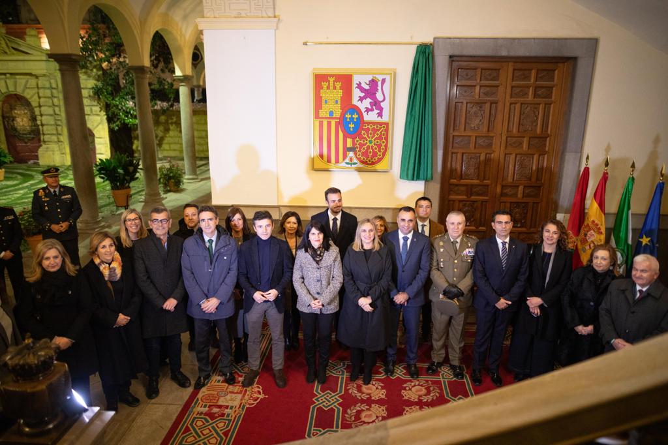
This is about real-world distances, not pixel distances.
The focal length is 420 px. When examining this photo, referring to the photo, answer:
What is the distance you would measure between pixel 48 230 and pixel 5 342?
3.22m

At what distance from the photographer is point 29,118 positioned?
57.7ft

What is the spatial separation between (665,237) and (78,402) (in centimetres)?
711

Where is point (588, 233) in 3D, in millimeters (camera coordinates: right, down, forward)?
(3265, 147, 5418)

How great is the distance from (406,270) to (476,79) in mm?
3100

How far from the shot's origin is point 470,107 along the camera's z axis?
19.1ft

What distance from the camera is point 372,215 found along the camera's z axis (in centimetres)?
605

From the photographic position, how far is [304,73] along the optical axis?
5668 millimetres

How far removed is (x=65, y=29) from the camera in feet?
25.7

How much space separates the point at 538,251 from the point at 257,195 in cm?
373

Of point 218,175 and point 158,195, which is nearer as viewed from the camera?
point 218,175

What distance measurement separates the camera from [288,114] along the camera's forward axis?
5.80m

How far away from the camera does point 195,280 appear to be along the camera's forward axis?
157 inches

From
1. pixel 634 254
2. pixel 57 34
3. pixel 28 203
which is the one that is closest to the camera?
pixel 634 254

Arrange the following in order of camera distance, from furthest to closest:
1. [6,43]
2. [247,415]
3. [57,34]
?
[6,43]
[57,34]
[247,415]

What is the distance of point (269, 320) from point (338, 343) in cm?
114

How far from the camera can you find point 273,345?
4.15 metres

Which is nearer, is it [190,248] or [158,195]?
[190,248]

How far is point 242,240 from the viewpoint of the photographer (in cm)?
470

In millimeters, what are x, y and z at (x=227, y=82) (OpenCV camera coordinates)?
(-1448, -1900, 5727)

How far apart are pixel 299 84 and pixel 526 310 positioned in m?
3.92

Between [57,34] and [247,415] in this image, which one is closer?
[247,415]

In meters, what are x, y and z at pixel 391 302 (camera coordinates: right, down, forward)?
(0.59, 0.81, 4.29)
